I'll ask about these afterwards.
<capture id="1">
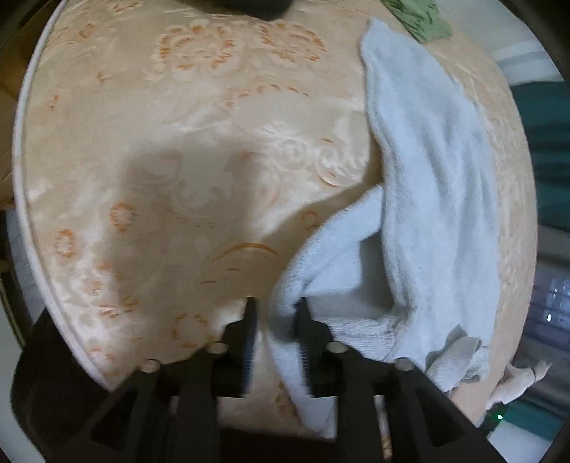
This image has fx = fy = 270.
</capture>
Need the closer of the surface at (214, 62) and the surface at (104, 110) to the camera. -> The surface at (104, 110)
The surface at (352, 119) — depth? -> 18.6 centimetres
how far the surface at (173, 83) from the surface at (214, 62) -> 3.4 centimetres
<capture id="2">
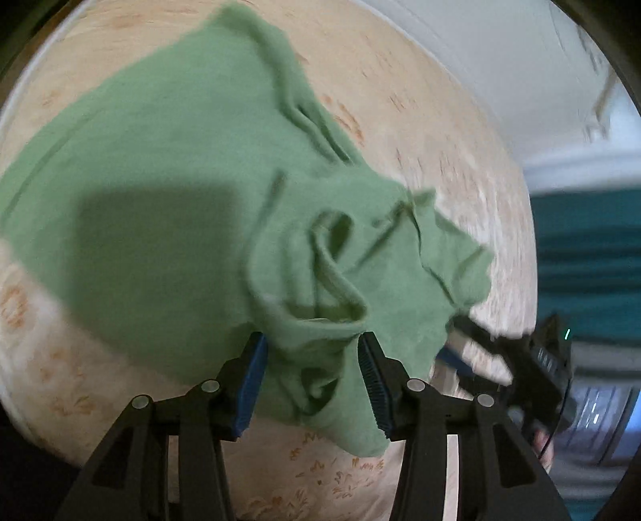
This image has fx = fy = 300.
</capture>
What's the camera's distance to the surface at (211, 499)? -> 4.2 centimetres
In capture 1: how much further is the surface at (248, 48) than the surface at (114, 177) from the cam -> 2.3 centimetres
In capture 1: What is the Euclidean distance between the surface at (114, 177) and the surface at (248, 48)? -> 13.8 centimetres
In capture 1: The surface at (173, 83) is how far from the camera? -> 15.1 centimetres
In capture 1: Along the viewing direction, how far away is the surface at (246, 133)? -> 16.6 centimetres
